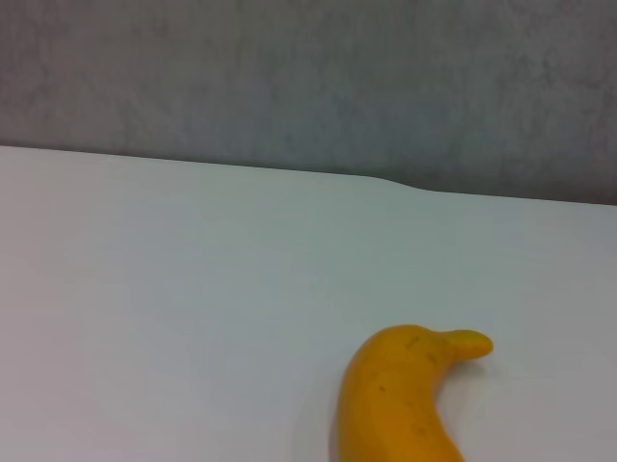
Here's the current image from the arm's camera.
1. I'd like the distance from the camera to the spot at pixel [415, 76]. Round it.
50 cm.
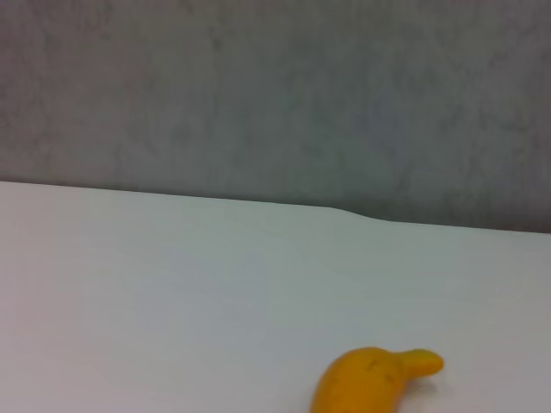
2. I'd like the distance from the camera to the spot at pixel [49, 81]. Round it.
49 cm.
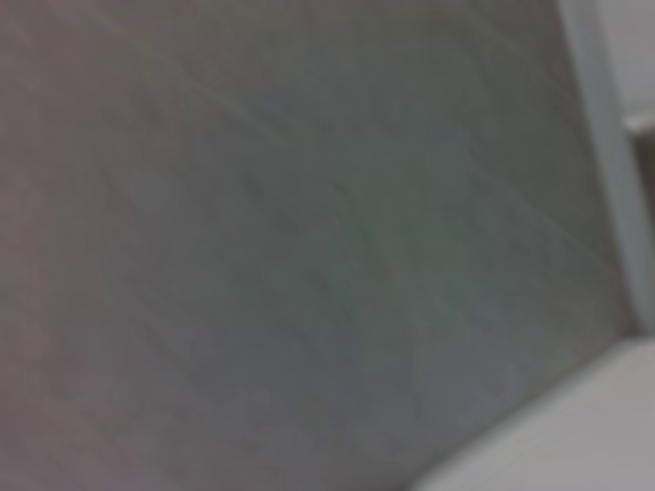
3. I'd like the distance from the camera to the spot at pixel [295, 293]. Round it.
59 cm.
